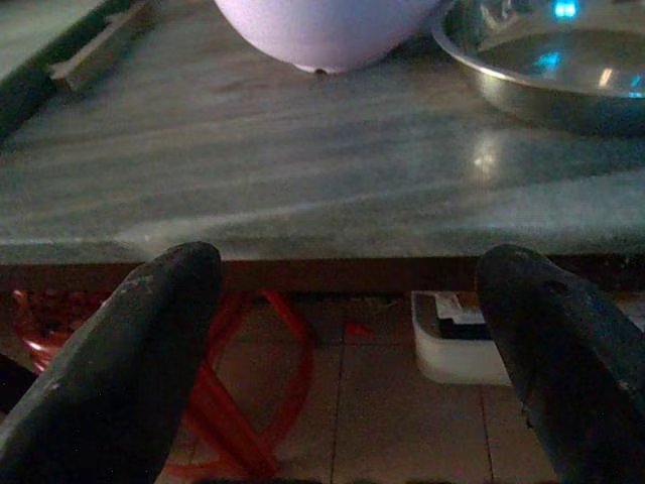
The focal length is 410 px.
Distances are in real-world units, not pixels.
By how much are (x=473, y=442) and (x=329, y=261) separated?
743mm

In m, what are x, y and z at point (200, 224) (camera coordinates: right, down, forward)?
(-0.052, -0.008, 0.168)

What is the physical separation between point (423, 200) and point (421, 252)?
2.1 centimetres

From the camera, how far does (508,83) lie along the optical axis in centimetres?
15.2

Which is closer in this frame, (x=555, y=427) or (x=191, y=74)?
(x=555, y=427)

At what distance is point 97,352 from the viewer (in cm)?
6.0

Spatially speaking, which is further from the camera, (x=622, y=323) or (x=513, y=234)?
(x=513, y=234)

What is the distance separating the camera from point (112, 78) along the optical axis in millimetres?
278

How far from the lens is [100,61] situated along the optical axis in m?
0.281

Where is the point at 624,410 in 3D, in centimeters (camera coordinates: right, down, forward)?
(4.2, 2.4, 5.8)

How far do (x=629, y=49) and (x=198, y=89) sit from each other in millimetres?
233

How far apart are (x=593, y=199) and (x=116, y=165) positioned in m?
0.212

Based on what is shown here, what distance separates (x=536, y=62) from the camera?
20.5 cm

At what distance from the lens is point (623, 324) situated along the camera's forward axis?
0.218ft

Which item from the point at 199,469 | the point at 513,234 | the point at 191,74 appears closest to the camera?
the point at 513,234

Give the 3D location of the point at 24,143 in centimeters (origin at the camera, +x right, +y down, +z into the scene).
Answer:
(-17.3, -5.7, 23.4)

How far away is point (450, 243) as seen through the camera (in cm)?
15.3

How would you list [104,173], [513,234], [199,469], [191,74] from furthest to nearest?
[199,469], [191,74], [104,173], [513,234]

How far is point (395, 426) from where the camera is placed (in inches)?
31.29

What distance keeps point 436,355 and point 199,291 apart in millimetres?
742

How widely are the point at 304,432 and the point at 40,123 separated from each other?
73.1 cm

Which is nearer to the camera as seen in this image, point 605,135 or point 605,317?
point 605,317

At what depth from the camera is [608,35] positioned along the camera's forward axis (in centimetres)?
20.5
